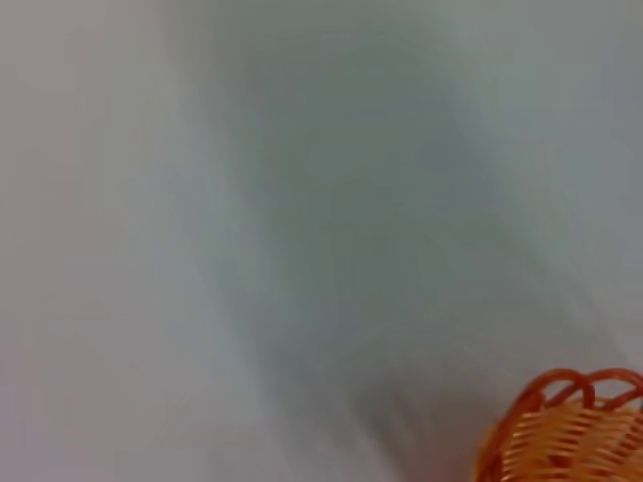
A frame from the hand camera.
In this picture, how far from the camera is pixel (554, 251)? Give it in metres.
0.262

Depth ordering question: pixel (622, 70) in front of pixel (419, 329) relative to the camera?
No.

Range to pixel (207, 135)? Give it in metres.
0.232

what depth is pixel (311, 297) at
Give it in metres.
0.225

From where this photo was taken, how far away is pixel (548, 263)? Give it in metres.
0.260

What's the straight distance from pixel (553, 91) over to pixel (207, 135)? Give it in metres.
0.163

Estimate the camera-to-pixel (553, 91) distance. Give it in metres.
0.287

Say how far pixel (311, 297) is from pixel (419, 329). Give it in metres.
0.044

